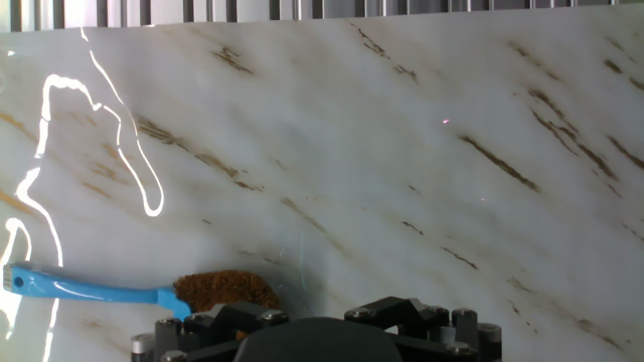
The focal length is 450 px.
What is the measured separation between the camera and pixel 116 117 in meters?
0.42

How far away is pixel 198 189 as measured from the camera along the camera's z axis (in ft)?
1.38

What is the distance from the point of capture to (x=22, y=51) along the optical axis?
1.374ft

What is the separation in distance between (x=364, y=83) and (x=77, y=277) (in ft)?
1.04

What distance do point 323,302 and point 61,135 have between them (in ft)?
0.94

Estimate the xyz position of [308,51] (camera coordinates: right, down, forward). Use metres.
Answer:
(-0.015, -0.116, 0.422)

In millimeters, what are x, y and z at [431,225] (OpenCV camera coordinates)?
(99, 46, 423)

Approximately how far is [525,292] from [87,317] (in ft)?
1.33

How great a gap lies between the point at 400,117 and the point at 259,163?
139 mm

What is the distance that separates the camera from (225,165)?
42.1cm

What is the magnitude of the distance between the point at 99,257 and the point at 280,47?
0.26 metres

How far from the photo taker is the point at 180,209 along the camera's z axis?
0.42 metres

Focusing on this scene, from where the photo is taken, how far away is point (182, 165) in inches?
16.54

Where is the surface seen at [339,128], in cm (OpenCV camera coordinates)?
(1.4, -4.5, 42.2)

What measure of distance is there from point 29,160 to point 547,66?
487mm

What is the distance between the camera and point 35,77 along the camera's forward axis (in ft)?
1.37

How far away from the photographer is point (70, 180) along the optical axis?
41.8cm

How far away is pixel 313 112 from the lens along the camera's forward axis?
0.42m
